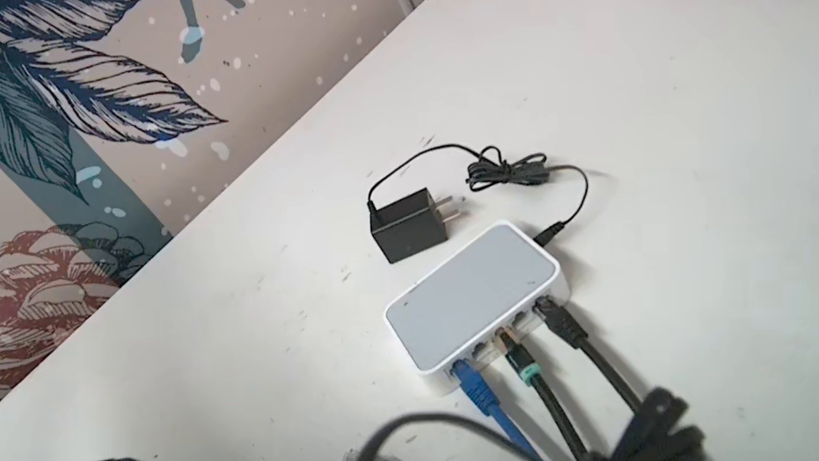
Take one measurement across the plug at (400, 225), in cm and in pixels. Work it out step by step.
Actual size ≈ 5.1 cm
Endpoints: (373, 237), (437, 210)
Size in the image = √((437 - 373)² + (237 - 210)²) = 69 px
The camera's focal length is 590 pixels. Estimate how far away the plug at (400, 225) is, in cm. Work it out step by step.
Distance = focal length × actual size / size in the image = 590 × 5.1 / 69 = 43.6 cm
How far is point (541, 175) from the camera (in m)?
0.420
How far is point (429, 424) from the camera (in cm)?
34.8
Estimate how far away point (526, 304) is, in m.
0.344
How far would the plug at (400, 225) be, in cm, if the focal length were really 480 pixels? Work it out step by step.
Distance = focal length × actual size / size in the image = 480 × 5.1 / 69 = 35.5 cm
